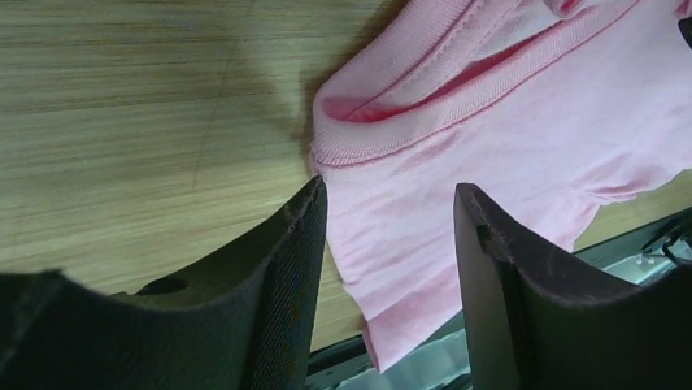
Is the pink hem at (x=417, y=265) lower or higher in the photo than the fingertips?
Lower
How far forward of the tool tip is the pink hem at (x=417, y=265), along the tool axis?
3.4 centimetres
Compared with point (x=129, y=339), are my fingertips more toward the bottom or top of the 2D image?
Top
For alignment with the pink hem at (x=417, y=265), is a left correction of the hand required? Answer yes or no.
No
